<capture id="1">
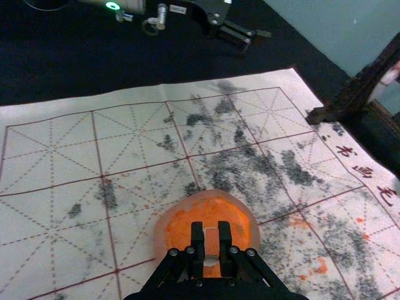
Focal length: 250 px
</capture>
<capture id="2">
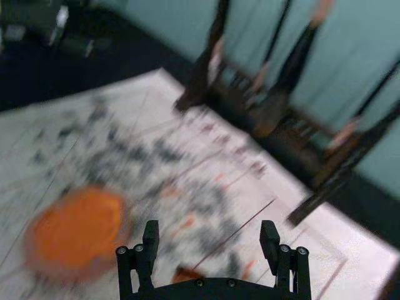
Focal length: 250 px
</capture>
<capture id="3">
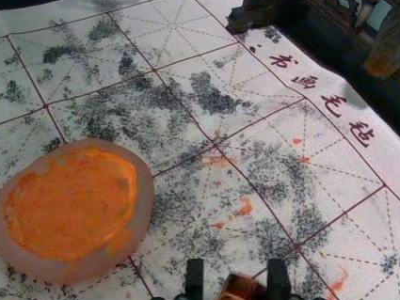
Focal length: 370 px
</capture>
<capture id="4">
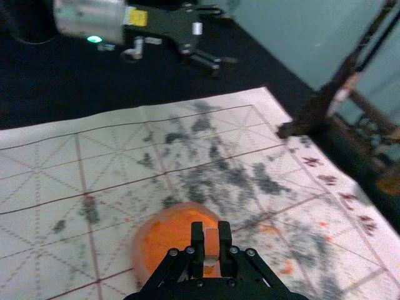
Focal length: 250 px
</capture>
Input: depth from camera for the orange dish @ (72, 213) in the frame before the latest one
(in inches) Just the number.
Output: 9.3
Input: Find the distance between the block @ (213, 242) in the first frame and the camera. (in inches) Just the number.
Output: 5.7
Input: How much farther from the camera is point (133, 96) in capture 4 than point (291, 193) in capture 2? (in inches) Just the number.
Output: 3.2
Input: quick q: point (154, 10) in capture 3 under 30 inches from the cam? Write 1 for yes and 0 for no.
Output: 1
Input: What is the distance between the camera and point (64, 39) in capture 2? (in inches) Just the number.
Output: 12.1
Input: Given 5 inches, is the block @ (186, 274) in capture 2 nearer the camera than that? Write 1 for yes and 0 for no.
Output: 0
